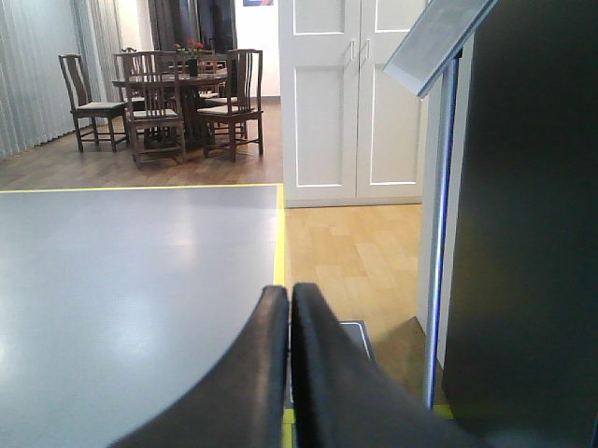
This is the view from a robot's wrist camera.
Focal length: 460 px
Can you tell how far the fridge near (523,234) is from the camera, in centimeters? 86 cm
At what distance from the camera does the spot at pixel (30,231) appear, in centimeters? 289 cm
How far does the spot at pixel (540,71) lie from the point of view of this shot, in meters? 0.79 m
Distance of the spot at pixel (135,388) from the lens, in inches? 58 in
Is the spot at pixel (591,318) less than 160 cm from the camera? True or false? true
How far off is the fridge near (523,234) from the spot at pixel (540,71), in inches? 11 in
